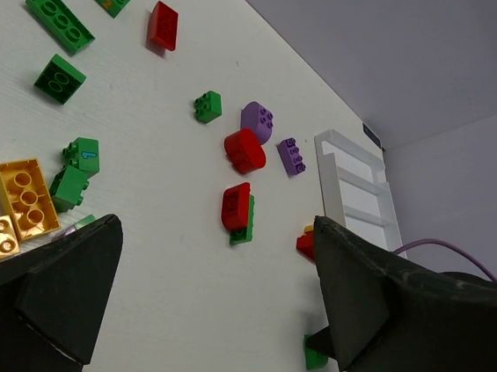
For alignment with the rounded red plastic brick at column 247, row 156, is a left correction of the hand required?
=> no
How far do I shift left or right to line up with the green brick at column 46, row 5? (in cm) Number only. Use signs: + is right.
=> -18.5
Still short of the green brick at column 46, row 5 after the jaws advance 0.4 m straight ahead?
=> no
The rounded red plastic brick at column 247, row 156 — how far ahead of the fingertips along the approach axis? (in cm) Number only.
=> 25.5
